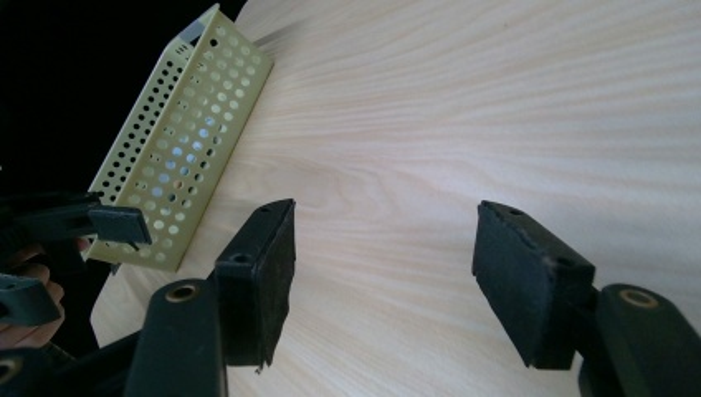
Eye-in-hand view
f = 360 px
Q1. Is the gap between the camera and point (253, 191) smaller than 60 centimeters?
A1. Yes

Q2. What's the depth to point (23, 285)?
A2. Approximately 0.164 meters

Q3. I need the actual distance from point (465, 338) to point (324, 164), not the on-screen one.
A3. Approximately 0.160 meters

